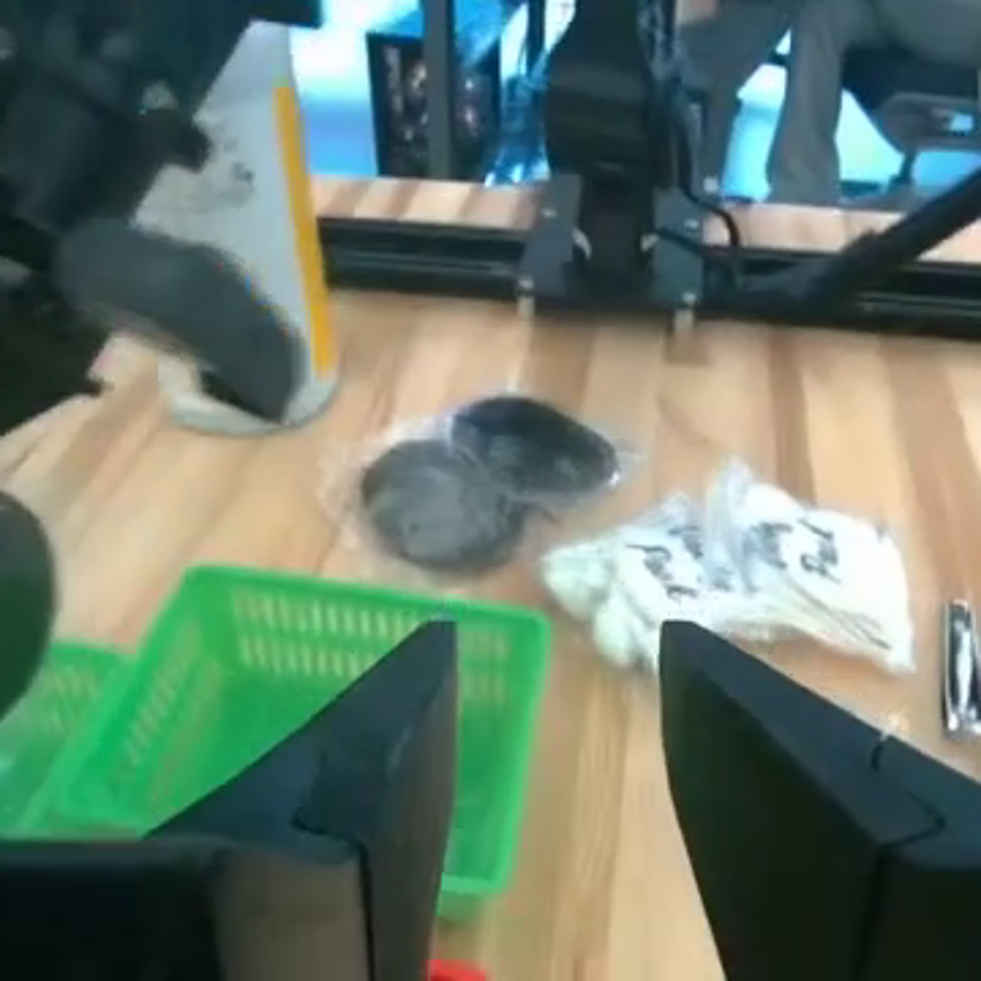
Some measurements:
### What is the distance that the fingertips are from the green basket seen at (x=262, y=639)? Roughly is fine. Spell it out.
two hundred ninety millimetres

